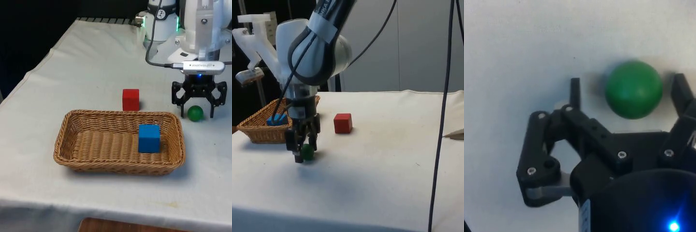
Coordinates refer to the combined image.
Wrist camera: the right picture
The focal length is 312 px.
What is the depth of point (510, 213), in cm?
39.2
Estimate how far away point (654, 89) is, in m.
0.224
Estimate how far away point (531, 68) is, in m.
0.258
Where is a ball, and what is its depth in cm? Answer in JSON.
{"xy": [633, 90], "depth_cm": 22.1}
